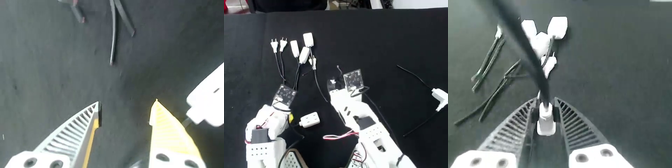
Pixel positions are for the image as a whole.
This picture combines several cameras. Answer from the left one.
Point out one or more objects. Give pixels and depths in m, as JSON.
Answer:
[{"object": "white outlet block", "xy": [208, 101], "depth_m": 0.117}]

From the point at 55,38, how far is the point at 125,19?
0.077 metres

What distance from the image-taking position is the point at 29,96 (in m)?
0.182

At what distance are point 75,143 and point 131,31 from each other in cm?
10.9

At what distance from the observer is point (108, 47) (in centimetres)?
15.5

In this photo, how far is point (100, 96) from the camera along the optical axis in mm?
157

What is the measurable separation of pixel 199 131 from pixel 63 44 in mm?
151

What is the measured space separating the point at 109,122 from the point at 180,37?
0.328 ft

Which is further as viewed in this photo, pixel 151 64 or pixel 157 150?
pixel 151 64

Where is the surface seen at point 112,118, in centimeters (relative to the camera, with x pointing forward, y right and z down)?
(15.3, 0.4, 3.5)

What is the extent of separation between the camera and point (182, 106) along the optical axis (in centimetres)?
13.6

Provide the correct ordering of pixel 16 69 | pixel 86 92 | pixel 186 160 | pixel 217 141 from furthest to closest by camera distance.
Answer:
1. pixel 16 69
2. pixel 86 92
3. pixel 217 141
4. pixel 186 160

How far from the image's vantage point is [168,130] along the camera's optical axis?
3.67 inches

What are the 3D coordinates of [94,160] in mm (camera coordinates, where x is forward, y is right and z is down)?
(158, -13, 78)

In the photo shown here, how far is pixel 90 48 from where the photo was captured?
16.0 centimetres

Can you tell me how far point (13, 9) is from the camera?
189mm

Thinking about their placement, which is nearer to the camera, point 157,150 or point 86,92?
point 157,150

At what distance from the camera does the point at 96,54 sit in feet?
0.520
